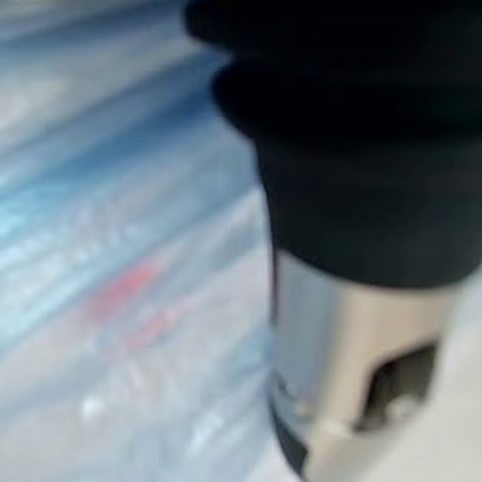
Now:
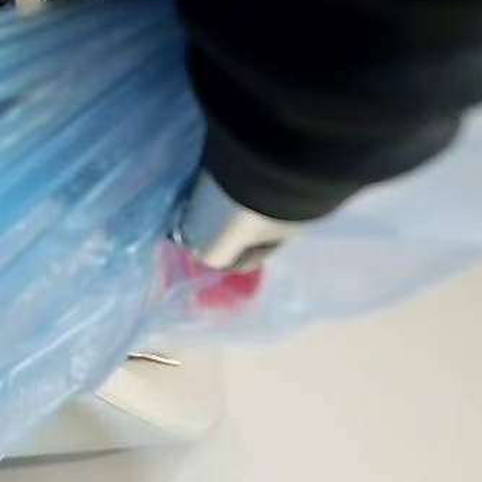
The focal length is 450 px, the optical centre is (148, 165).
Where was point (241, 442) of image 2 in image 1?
hidden
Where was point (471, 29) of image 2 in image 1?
on the gripper
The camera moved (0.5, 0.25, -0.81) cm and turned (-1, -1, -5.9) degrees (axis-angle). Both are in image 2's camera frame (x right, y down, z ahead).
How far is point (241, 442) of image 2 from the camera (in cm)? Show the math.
Same point in image 1: hidden, so can't triangulate
Depth by eye ~ 90.1 cm
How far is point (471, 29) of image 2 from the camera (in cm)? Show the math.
Same point in image 1: it moves with the camera, so can't triangulate
Depth by eye ~ 4.9 cm
